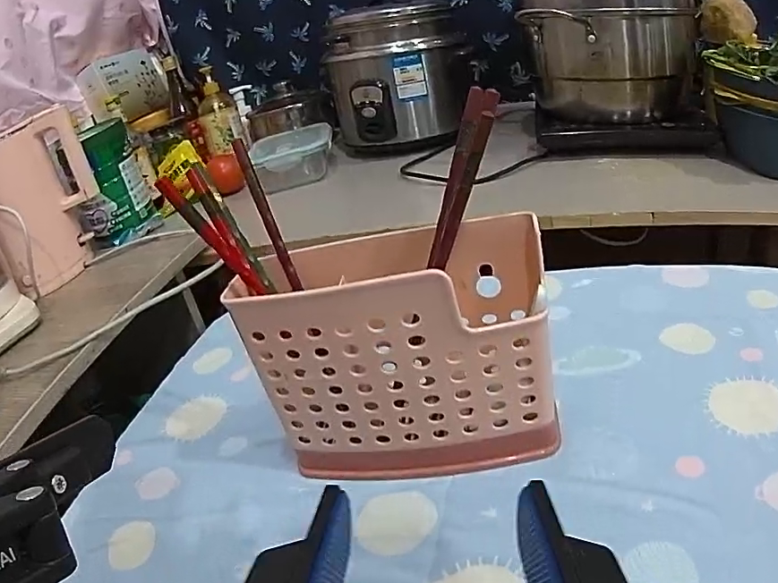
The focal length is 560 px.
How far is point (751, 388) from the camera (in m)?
0.36
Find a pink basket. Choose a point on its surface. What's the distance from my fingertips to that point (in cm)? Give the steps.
Where the fingertips would meet: pixel (438, 517), depth: about 12.9 cm
Pink basket: pixel (397, 367), depth: about 31.6 cm
Ahead = object depth - fingertip depth = 31.6 - 12.9 = 18.7 cm
Right of the fingertips: about -2.2 cm
Down from the fingertips: about -3.5 cm
Total distance = sqrt(ahead^2 + right^2 + down^2) = sqrt(18.7^2 + (-2.2)^2 + (-3.5)^2) = 19.2 cm
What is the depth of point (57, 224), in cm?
63.5
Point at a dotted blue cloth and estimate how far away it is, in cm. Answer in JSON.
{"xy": [755, 472], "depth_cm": 30.2}
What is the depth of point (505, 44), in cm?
99.9
